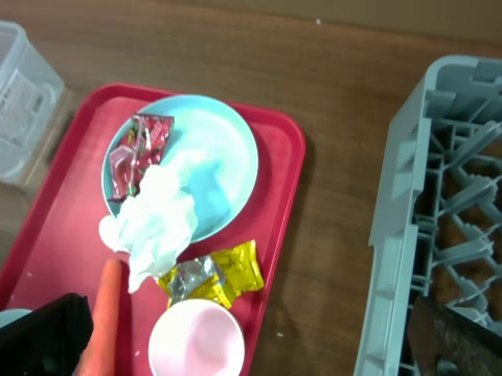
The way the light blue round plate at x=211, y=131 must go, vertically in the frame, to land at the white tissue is down.
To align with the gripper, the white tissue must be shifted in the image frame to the right.
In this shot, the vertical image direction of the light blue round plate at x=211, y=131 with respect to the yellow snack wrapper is up.
